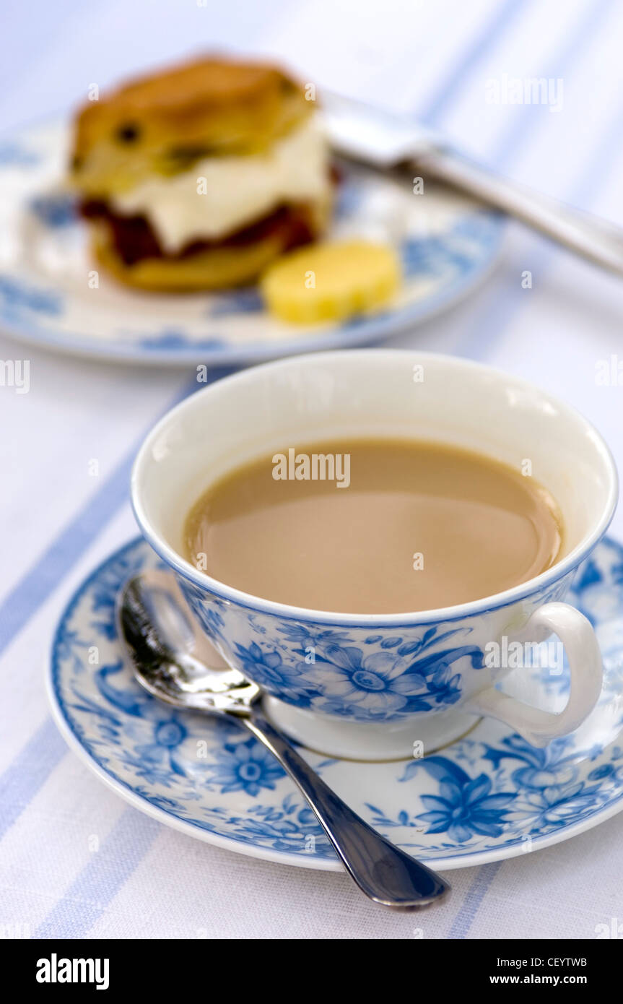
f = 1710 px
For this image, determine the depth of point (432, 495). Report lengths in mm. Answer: 366 millimeters
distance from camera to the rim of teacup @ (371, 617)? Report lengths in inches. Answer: 11.9 inches
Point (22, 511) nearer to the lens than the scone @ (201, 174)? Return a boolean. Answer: true
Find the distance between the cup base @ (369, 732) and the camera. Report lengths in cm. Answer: 33.6 centimeters
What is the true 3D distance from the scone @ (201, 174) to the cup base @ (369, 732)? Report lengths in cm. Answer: 23.5 centimeters
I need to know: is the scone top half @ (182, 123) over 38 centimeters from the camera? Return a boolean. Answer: true
